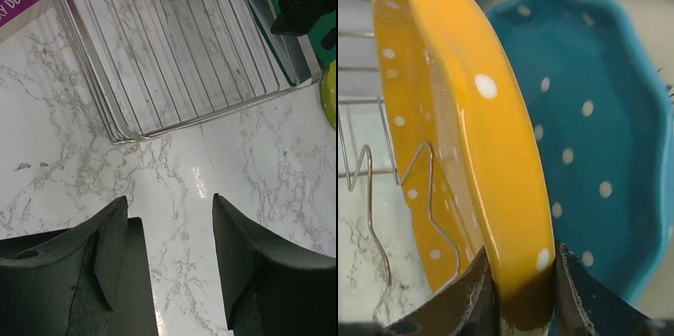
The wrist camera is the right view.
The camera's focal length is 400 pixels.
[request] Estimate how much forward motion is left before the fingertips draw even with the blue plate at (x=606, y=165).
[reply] ~4.8 cm
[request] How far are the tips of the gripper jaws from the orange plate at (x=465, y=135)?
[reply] ~5.7 cm
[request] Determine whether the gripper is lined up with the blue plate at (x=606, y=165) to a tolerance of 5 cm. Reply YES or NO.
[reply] YES
